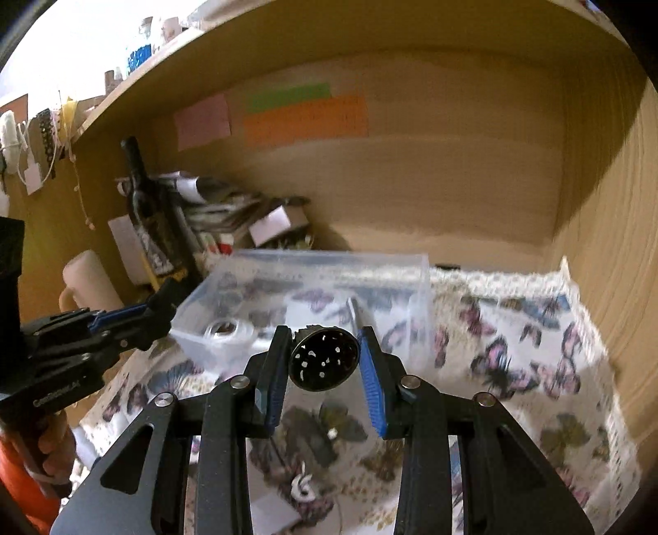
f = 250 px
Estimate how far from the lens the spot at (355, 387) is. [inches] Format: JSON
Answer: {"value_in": 8.9}
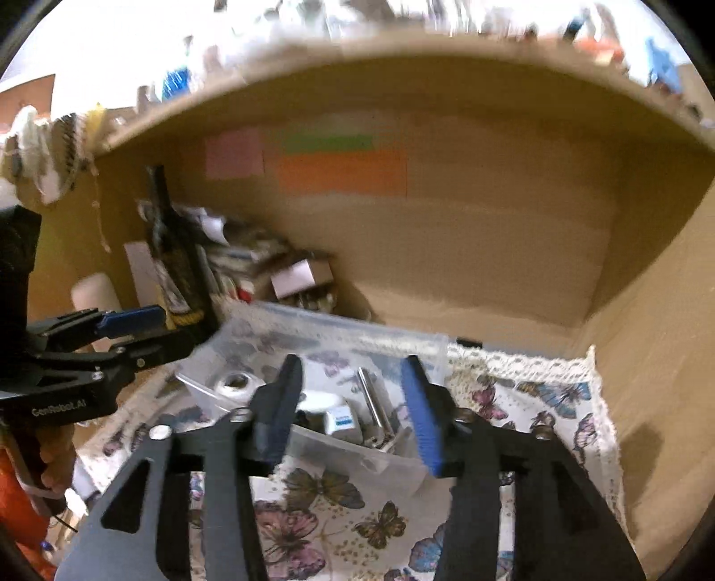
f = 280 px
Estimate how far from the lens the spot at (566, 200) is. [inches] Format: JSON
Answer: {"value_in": 10.5}
